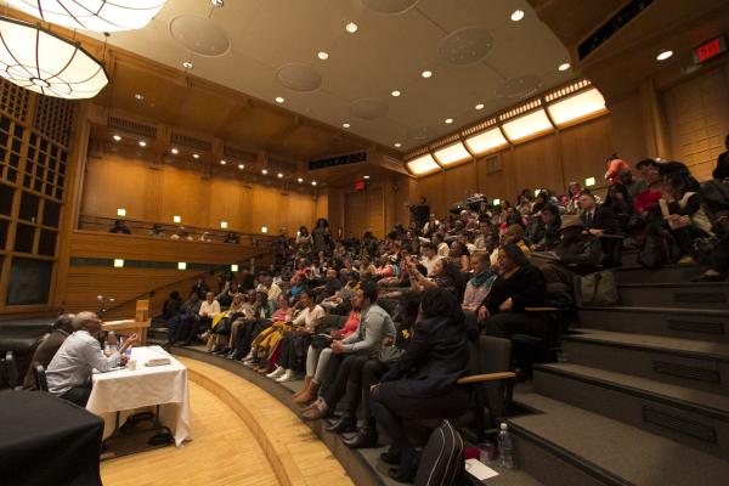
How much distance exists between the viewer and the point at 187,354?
20.1 ft

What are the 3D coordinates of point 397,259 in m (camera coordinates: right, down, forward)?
(0.58, 0.28, 5.88)

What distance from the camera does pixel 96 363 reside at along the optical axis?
2.74 meters

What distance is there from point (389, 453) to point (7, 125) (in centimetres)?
850

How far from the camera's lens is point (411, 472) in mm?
1772

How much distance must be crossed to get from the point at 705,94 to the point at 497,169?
4317 millimetres

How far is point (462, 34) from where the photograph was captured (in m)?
5.82

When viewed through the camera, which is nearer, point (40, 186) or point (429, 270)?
point (429, 270)

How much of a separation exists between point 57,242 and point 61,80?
464 cm

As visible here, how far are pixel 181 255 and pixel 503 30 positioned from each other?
28.5 ft

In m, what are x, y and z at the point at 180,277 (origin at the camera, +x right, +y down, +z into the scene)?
(-4.73, 0.89, 8.77)

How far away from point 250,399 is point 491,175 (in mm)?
8308

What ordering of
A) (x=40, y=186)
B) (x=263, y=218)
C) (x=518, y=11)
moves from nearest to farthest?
(x=518, y=11)
(x=40, y=186)
(x=263, y=218)

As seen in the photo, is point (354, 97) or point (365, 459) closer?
point (365, 459)

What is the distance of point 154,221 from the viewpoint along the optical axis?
9.88 metres

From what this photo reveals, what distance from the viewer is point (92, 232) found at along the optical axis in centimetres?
766

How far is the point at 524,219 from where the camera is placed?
565cm

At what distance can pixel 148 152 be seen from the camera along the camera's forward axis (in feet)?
32.8

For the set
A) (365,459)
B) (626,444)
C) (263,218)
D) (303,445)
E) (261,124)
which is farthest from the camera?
(263,218)

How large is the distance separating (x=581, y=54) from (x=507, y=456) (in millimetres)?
5967

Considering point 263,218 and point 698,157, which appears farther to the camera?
point 263,218

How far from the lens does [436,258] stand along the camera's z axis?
4.43 m

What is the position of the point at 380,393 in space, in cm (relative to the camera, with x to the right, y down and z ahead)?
(10, 88, 199)
